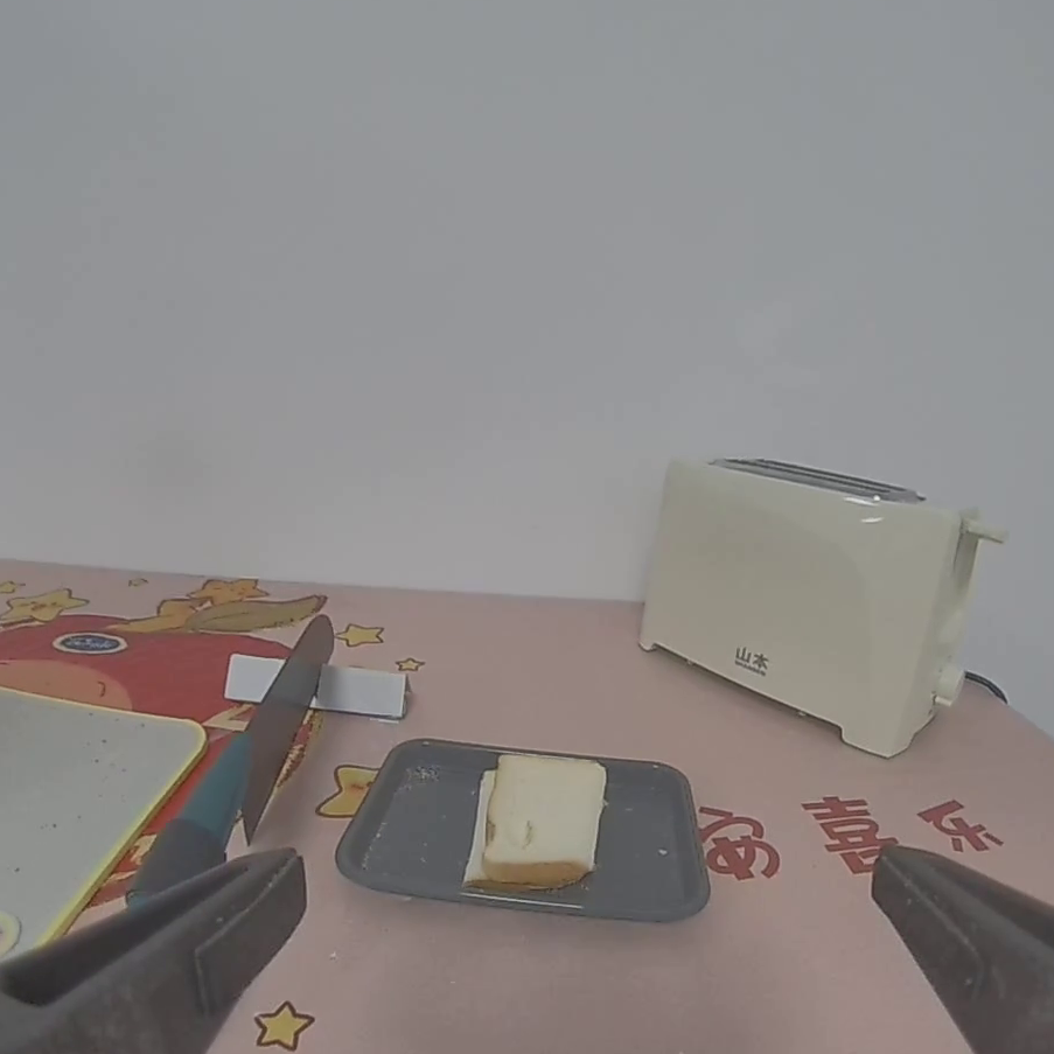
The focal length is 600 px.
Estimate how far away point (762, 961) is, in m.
0.211
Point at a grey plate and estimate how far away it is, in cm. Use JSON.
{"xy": [404, 844], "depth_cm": 25.6}
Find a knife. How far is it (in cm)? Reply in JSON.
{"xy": [241, 782], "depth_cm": 20.4}
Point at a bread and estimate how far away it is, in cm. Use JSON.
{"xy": [537, 801], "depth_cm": 26.9}
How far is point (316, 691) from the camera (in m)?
0.352
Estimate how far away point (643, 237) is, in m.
0.533
